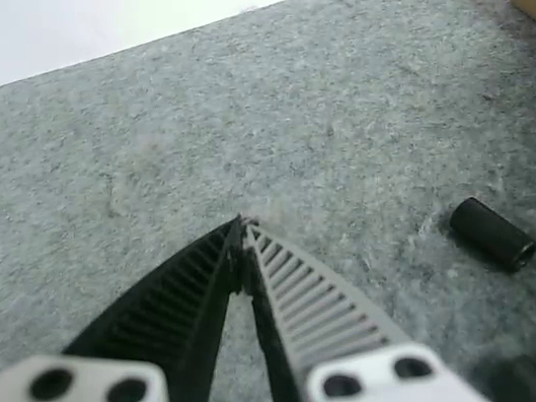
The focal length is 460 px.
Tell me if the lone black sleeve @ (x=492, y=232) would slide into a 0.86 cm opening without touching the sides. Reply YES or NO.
NO

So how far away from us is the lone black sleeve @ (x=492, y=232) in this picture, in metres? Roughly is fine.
The lone black sleeve @ (x=492, y=232) is at a depth of 0.20 m.

